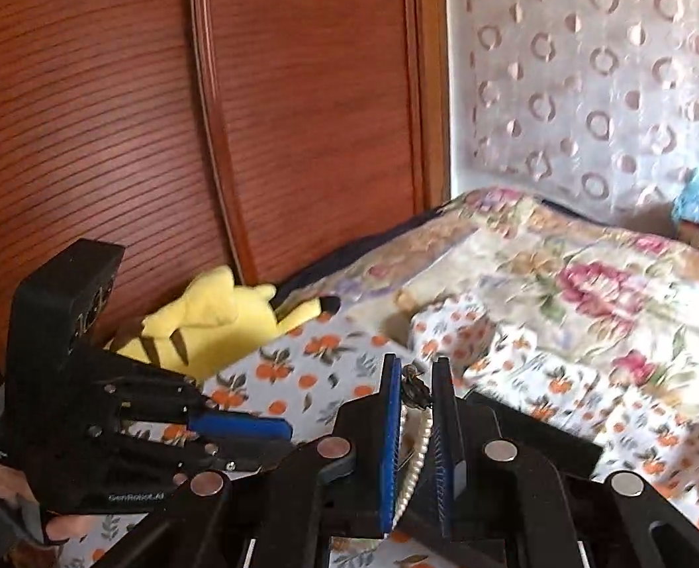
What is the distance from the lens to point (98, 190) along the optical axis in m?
0.75

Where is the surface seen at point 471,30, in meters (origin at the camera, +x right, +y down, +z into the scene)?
(0.609, -1.373, 1.820)

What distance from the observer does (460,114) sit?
2.14 meters

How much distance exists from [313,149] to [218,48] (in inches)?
15.34

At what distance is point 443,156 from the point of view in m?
2.24

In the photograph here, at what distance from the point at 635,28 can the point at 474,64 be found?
0.91 metres

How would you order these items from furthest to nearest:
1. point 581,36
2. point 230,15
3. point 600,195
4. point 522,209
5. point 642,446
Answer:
point 600,195 > point 581,36 > point 522,209 > point 230,15 > point 642,446

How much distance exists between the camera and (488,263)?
112.1 cm

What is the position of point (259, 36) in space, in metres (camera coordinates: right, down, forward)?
(-0.236, -0.575, 0.822)

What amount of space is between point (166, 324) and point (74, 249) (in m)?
0.58

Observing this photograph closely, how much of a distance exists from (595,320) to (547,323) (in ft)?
0.41

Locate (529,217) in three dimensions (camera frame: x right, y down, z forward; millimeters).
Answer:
(610, -227, 1282)

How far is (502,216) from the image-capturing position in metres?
1.29

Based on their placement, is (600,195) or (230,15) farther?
(600,195)

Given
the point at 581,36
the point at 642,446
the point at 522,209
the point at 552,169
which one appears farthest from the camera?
the point at 552,169

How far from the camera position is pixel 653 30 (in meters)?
1.14

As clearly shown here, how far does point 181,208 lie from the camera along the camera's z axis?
35.42 inches

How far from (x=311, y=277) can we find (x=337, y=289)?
12.1 centimetres

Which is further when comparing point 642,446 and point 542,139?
point 542,139

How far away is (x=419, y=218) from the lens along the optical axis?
1365 millimetres

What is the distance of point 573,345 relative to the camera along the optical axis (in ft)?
2.56

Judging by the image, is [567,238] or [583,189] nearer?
[567,238]

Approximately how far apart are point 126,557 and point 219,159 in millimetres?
929
